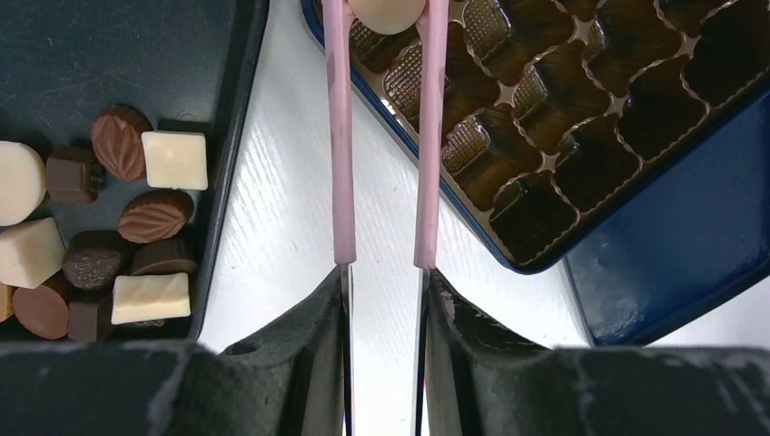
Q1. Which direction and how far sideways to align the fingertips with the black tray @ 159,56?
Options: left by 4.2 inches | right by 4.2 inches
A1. left by 4.2 inches

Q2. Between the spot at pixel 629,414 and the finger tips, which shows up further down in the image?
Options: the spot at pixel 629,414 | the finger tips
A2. the spot at pixel 629,414

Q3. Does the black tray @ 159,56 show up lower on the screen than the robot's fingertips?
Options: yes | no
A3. no

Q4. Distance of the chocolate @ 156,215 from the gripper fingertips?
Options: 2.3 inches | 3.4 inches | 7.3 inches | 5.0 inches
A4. 5.0 inches

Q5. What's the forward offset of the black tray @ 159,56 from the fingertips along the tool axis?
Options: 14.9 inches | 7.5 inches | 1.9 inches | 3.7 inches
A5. 3.7 inches

